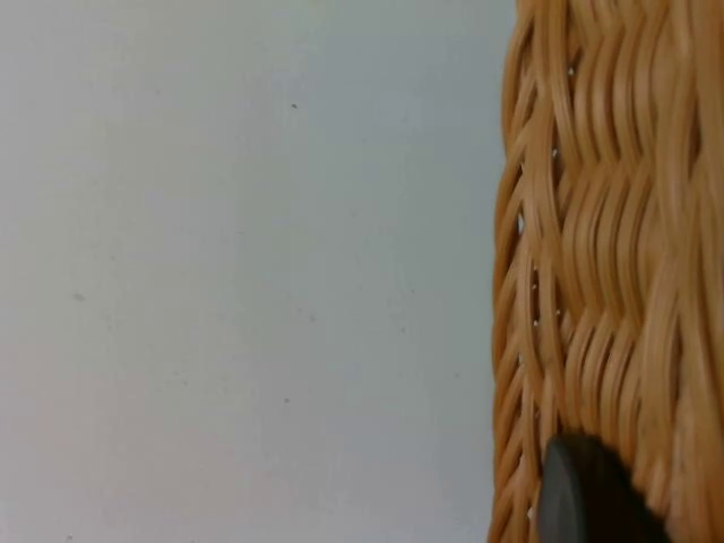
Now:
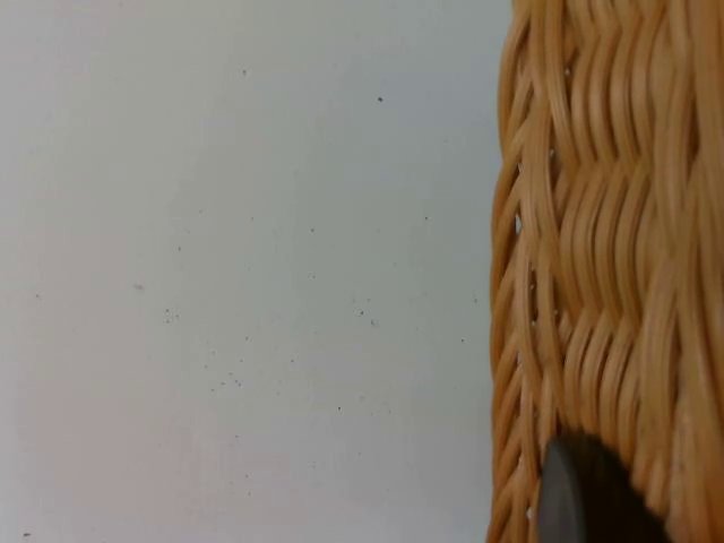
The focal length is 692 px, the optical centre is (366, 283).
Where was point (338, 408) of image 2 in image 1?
[284, 400]
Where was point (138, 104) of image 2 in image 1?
[65, 128]
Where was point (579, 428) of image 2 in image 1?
on the gripper
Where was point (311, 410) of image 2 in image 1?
[256, 403]
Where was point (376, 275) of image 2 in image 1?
[311, 272]
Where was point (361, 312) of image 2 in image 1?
[299, 308]
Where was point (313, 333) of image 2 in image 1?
[253, 330]
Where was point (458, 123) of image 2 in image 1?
[381, 124]
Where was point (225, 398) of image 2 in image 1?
[170, 396]
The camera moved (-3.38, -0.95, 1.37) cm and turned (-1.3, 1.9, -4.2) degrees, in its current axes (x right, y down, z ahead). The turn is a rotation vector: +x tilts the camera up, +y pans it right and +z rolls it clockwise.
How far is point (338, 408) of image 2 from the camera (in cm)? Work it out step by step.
In image 1: (284, 400)
Lens distortion: small
Without the rotation = (284, 400) rotated by (1.3, -1.9, 4.2) degrees = (253, 377)
Disparity in x = 253 - 338 = -85 px
Pixels from centre = 253 - 366 = -113 px
Depth = (focal length * move right - pixels from centre * move ahead) / disparity = (692 * (-3.38) - (-113) * 1.37) / (-85) = (-2338.96 - (-154.81)) / (-85) = -2184.15 / (-85) = 25.7 cm
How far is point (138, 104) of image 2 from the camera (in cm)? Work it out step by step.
In image 1: (65, 128)
Lens distortion: small
Without the rotation = (65, 128) rotated by (1.3, -1.9, 4.2) degrees = (49, 86)
Disparity in x = 49 - 138 = -89 px
Pixels from centre = 49 - 366 = -317 px
Depth = (focal length * move right - pixels from centre * move ahead) / disparity = (692 * (-3.38) - (-317) * 1.37) / (-89) = (-2338.96 - (-434.29)) / (-89) = -1904.67 / (-89) = 21.4 cm
